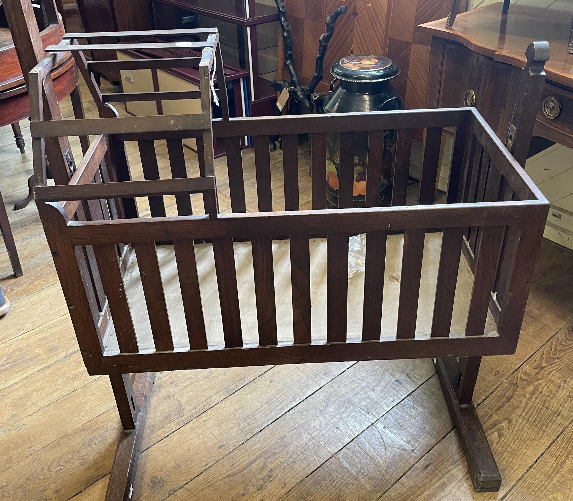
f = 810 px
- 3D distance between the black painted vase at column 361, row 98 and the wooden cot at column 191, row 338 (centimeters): 117.1
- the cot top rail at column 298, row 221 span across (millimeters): 37
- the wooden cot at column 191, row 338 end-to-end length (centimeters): 95.2
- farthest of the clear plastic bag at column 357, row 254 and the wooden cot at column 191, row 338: clear plastic bag
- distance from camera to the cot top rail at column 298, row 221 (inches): 58.2
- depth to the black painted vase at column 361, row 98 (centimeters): 249.1
